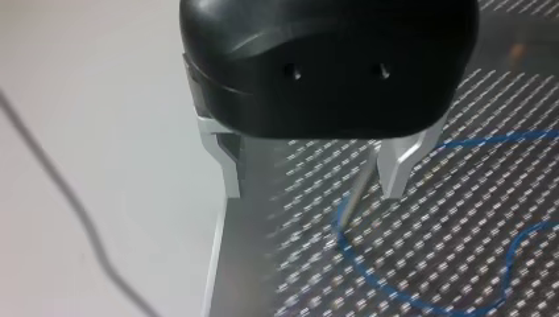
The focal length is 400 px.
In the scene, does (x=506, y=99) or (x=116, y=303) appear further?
(x=506, y=99)

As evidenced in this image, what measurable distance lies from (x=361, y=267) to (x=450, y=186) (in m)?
0.140

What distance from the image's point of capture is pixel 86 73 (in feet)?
1.589

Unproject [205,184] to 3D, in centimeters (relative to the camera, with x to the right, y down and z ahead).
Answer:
(-8.1, 1.4, 41.2)

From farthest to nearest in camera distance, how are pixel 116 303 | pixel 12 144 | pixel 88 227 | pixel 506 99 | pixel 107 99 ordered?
1. pixel 506 99
2. pixel 107 99
3. pixel 12 144
4. pixel 88 227
5. pixel 116 303

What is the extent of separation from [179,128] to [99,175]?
9.7 centimetres

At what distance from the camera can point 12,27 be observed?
512mm

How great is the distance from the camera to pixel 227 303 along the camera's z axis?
0.348 m

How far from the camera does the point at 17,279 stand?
1.138 ft

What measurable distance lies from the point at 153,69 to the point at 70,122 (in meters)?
0.117

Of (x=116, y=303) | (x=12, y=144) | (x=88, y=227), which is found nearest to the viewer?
(x=116, y=303)

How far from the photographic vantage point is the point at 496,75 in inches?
20.77

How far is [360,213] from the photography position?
1.334 feet

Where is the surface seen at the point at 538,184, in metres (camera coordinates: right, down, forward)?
(0.280, 0.015, 0.443)

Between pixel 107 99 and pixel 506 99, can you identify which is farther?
pixel 506 99

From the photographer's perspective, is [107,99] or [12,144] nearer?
[12,144]

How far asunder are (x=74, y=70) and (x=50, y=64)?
0.100 feet

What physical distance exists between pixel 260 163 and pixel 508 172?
10.88 inches

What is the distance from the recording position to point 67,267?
14.05 inches

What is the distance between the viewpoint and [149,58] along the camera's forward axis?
0.507 meters

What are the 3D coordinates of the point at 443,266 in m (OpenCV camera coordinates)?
(0.152, 0.091, 0.384)

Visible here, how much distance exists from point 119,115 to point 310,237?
25.5 centimetres

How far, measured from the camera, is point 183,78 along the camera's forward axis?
0.491 m
